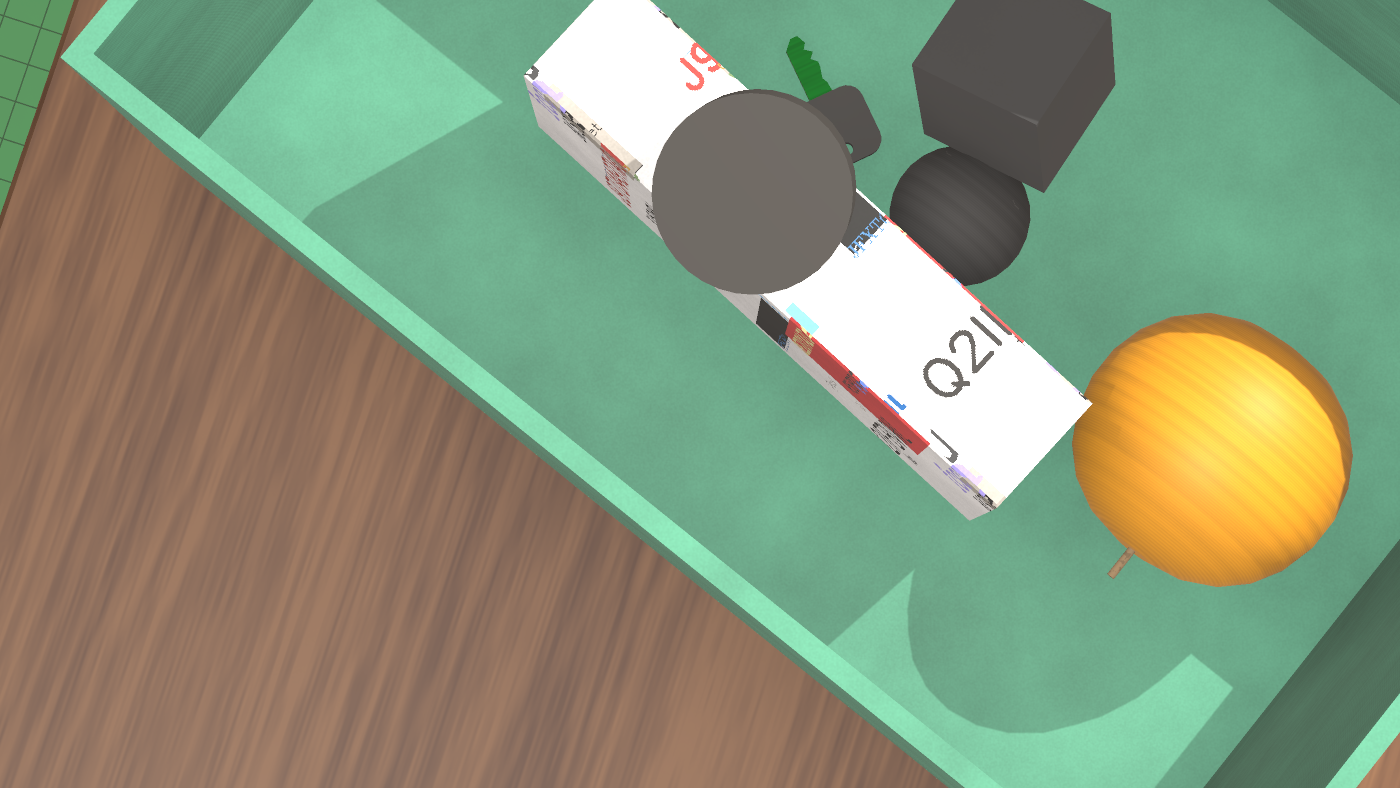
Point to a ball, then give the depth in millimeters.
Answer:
[962,214], 985 millimeters

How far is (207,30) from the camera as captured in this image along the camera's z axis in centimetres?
94.7

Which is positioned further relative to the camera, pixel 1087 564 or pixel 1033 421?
pixel 1087 564

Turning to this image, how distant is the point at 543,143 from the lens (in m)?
1.030

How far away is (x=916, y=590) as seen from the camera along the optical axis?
1.019m

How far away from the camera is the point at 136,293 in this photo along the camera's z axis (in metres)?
1.029

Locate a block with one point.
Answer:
(1016, 81)

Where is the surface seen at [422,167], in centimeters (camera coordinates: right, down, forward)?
(-8.6, -7.1, 102.9)

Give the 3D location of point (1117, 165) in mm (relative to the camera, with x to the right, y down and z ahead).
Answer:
(130, -71, 1029)

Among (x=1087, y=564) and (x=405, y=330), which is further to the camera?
(x=1087, y=564)

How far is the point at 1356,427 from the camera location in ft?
3.358

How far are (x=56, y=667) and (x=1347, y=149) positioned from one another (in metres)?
0.431

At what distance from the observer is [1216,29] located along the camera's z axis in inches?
40.66

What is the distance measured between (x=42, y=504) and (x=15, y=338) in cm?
5.2

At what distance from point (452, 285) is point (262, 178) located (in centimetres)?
6.8

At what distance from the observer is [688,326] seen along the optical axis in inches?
40.37

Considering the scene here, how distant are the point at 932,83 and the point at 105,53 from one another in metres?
0.243

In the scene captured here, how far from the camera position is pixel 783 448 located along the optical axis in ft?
3.355

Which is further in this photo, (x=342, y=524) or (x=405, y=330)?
(x=342, y=524)
